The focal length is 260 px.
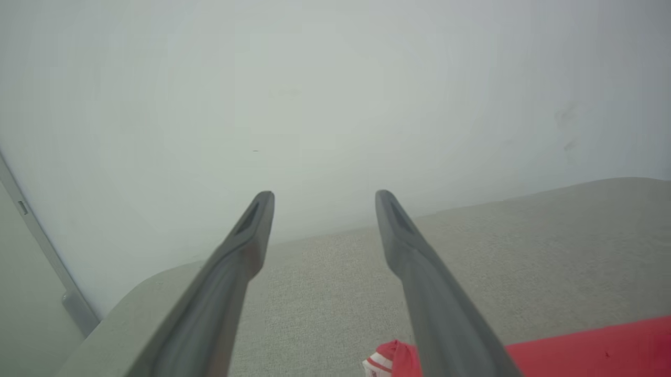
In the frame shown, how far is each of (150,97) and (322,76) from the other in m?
0.393

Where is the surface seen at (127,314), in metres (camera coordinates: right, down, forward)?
(-0.328, 0.214, 0.391)

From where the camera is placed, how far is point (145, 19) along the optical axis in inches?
20.62

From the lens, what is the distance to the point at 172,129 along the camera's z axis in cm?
59.7

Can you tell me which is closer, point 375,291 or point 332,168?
point 375,291

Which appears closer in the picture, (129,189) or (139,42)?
(139,42)

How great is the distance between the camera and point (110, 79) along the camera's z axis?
552mm

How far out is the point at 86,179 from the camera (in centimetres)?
61.9

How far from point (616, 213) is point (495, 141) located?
1.084ft

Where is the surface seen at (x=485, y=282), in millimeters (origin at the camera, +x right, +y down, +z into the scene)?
(187, 127, 312)

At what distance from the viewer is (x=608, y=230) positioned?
0.355 meters

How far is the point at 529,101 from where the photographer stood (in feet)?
2.134

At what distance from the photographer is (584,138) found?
70.0 cm

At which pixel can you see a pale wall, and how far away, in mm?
(336, 94), 602 mm

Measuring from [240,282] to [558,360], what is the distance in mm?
276

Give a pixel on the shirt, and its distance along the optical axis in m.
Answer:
(587,346), 0.206 m

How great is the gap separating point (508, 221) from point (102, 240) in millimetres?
966

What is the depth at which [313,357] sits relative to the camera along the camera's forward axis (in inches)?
10.33

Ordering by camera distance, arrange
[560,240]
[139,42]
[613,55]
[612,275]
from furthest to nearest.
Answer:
[613,55] > [139,42] > [560,240] > [612,275]
